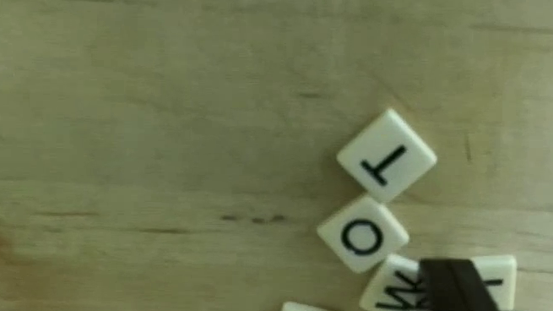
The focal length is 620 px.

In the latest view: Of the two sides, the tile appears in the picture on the right.
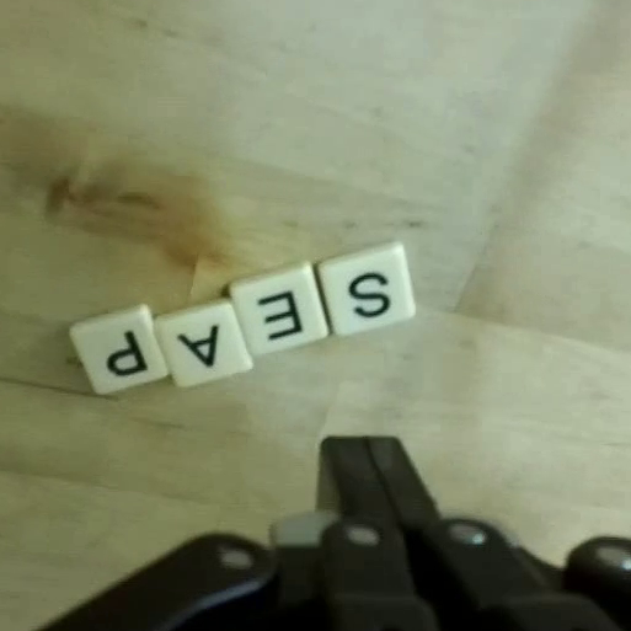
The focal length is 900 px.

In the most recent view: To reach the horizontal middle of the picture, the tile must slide right.
